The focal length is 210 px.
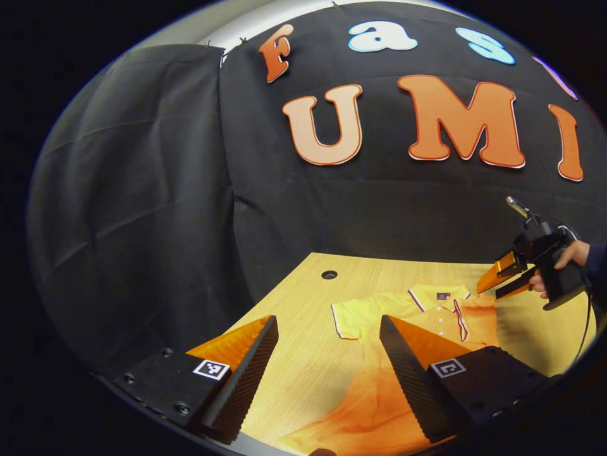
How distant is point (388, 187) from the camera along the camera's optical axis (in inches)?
22.62

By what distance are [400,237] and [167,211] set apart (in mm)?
844

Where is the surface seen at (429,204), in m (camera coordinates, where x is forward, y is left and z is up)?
(0.530, -0.384, 0.084)

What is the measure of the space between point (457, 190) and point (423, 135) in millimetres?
210

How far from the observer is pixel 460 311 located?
0.349 meters

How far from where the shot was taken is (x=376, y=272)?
0.645 meters

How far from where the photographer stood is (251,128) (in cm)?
70.8

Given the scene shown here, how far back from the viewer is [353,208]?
26.15 inches

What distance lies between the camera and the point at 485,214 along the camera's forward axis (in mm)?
438

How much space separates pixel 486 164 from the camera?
374mm

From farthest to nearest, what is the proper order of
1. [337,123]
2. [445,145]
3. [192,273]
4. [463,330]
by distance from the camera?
[192,273], [337,123], [445,145], [463,330]

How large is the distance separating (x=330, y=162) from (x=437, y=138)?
347 mm

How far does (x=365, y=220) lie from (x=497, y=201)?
0.463 metres

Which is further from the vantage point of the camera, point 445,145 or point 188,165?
point 188,165

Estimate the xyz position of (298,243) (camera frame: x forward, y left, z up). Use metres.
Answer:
(0.812, 0.020, -0.071)

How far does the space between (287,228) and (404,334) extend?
718 mm

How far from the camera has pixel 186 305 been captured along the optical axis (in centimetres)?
66.4

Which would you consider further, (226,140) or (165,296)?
(226,140)

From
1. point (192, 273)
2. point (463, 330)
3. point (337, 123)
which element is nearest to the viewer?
point (463, 330)

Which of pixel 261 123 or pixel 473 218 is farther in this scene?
pixel 261 123

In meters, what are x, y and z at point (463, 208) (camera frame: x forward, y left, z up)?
(0.473, -0.485, 0.071)

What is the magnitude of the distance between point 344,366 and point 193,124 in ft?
3.402

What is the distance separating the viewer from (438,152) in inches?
17.22
